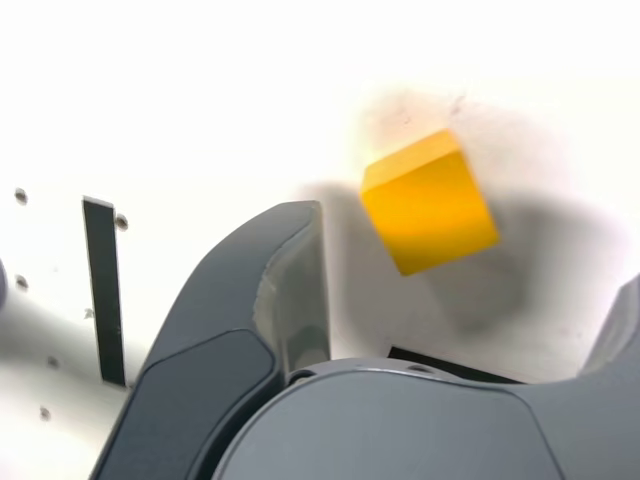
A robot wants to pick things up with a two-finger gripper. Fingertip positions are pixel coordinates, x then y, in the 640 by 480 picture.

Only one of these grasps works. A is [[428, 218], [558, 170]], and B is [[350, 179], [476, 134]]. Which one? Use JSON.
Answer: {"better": "B", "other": "finger_hits_object"}

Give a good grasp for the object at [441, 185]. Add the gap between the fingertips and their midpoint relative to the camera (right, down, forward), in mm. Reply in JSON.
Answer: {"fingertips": [[361, 219], [496, 161]], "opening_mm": 62, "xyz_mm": [47, -21, 169]}

